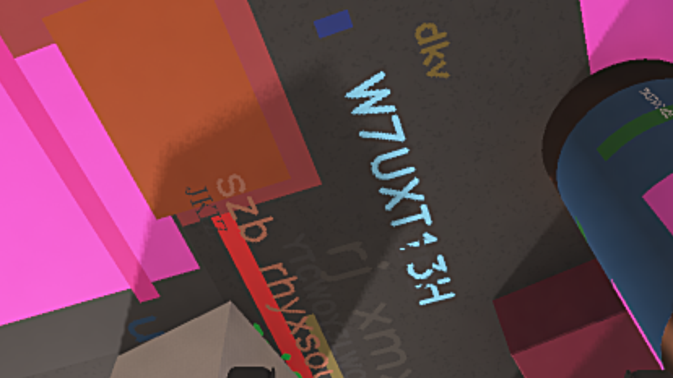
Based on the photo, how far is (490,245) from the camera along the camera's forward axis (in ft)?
0.724

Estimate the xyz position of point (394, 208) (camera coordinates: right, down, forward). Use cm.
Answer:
(1.8, 0.6, 21.2)

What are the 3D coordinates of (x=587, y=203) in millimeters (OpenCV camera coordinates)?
(62, 4, 168)

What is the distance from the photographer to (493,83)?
191 mm

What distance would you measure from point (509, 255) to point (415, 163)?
48 millimetres

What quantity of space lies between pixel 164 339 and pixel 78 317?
32 mm

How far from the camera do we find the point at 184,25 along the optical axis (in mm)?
180

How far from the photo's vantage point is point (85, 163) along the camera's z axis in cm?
20.1

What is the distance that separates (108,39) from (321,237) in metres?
0.089

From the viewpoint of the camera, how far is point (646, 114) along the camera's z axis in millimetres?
164

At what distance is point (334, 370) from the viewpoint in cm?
24.9

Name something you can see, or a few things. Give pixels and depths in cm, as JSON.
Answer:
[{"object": "block", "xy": [573, 336], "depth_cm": 20.7}]

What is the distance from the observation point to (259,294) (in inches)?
9.03

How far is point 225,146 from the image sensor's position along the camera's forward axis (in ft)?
0.655
